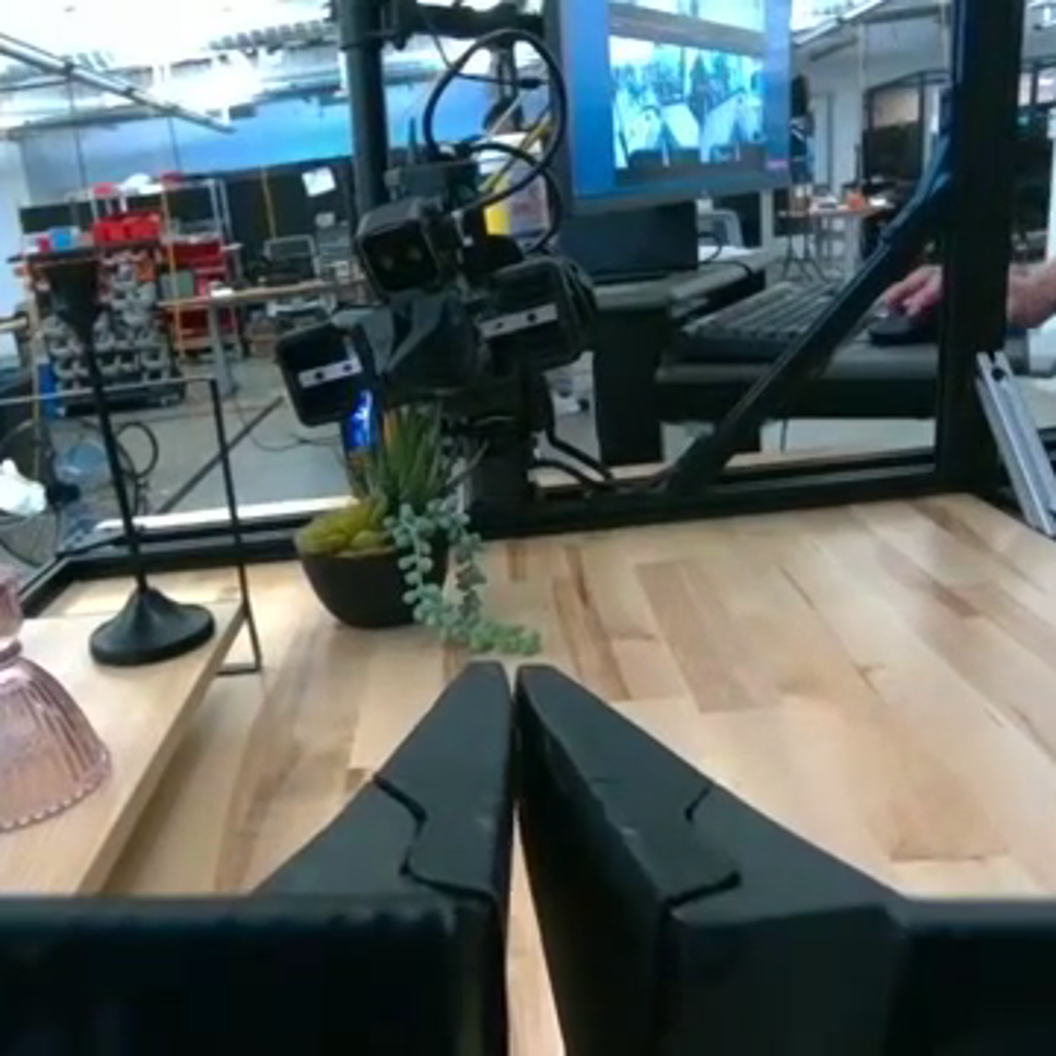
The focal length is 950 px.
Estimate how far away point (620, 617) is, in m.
0.620
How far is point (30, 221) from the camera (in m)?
4.275
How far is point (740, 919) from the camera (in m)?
0.053
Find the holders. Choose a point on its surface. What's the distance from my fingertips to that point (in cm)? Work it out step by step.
Where the fingertips would meet: at (513, 704), depth ≈ 11.0 cm
Holders: at (13, 705), depth ≈ 38.2 cm
Ahead = object depth - fingertip depth = 38.2 - 11.0 = 27.2 cm
Right of the fingertips ≈ -17.6 cm
Down from the fingertips ≈ 4.9 cm
Total distance = sqrt(ahead^2 + right^2 + down^2) = sqrt(27.2^2 + (-17.6)^2 + 4.9^2) = 32.8 cm
